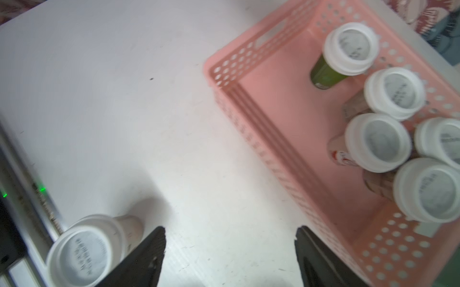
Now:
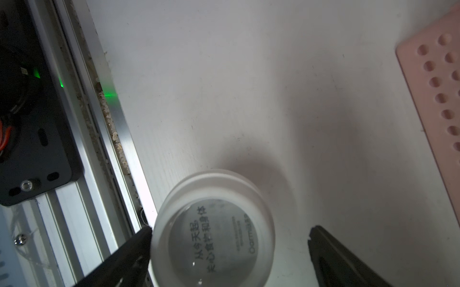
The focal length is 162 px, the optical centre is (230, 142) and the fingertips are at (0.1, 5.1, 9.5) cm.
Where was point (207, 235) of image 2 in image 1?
[86, 254]
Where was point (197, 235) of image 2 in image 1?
[80, 256]
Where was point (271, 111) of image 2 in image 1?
[149, 163]
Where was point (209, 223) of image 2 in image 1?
[86, 246]
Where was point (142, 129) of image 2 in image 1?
[66, 203]
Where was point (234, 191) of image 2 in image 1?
[92, 225]
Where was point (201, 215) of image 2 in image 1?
[79, 243]
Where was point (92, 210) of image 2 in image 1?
[37, 274]
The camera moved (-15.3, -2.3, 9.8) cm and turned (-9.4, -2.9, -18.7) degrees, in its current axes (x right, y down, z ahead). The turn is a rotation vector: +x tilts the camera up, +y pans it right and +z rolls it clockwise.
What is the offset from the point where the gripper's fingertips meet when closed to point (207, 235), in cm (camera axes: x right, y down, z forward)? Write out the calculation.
Same point in image 1: (86, 254)
Lens distortion: small
With the camera's turn undone = (86, 254) rotated by (9.4, 2.9, 18.7) degrees = (88, 172)
Disparity in x = 88 - 207 = -119 px
Pixels from centre = 88 - 230 = -142 px
Depth = (focal length * move right - pixels from centre * move ahead) / disparity = (162 * (-15.3) - (-142) * 9.8) / (-119) = (-2478.6 - (-1391.6)) / (-119) = -1087 / (-119) = 9.1 cm
Right of the camera ~ -1.3 cm
Down from the camera ~ 5.0 cm
Offset = (right, down, depth) - fingertips = (-1.3, 5.0, 9.1) - (0.1, 5.1, 9.5) = (-1.4, -0.1, -0.4) cm
Between the fingers? yes
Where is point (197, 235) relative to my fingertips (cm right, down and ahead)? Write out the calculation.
Same point in image 1: (80, 256)
Lens distortion: small
With the camera's turn undone = (80, 256) rotated by (9.4, 2.9, 18.7) degrees = (83, 172)
Disparity in x = 83 - 197 = -114 px
Pixels from centre = 83 - 230 = -147 px
Depth = (focal length * move right - pixels from centre * move ahead) / disparity = (162 * (-15.3) - (-147) * 9.8) / (-114) = (-2478.6 - (-1440.6)) / (-114) = -1038 / (-114) = 9.1 cm
Right of the camera ~ -1.9 cm
Down from the camera ~ 4.9 cm
Offset = (right, down, depth) - fingertips = (-1.9, 4.9, 9.1) - (0.1, 5.1, 9.5) = (-2.0, -0.2, -0.4) cm
Between the fingers? yes
